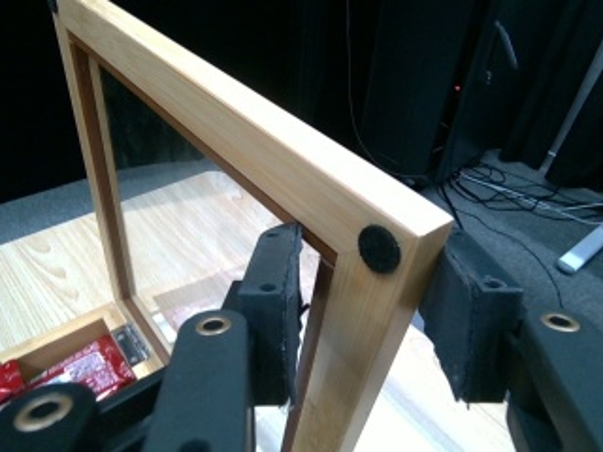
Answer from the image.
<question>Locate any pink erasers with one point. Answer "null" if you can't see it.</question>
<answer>null</answer>
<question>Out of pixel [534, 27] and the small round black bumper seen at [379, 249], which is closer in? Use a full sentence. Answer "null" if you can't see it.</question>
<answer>Of pixel [534, 27] and the small round black bumper seen at [379, 249], the camera is closer to the small round black bumper seen at [379, 249].</answer>
